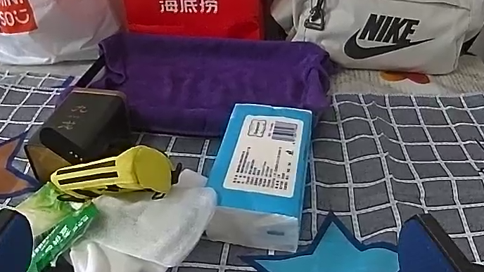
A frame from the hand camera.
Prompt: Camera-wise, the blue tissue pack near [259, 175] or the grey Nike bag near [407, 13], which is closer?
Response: The blue tissue pack.

